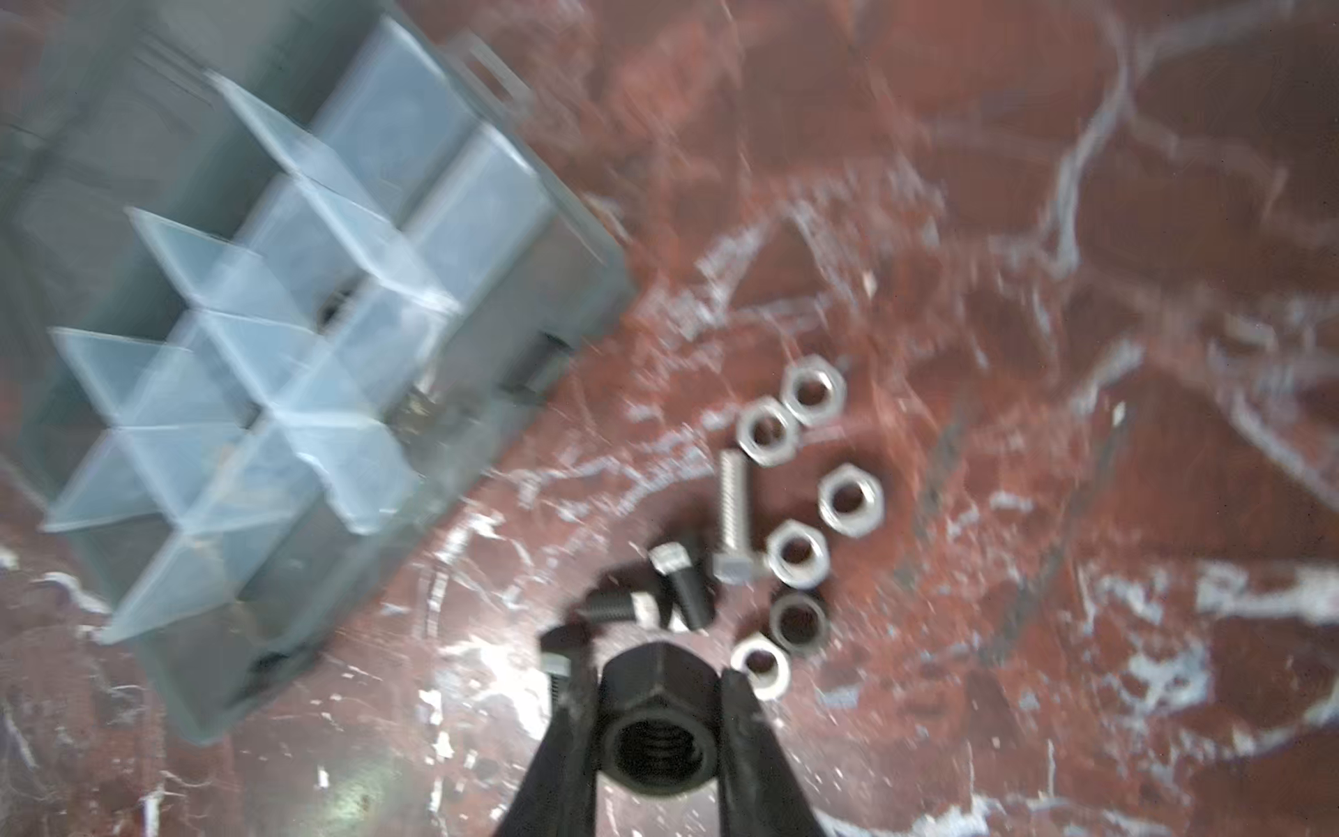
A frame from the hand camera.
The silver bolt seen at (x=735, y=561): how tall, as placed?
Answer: 0.023 meters
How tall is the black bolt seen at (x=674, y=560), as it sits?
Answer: 0.024 meters
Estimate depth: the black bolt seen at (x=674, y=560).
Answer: 0.196 meters
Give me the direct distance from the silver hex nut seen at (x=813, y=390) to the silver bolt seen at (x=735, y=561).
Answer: 0.076 meters
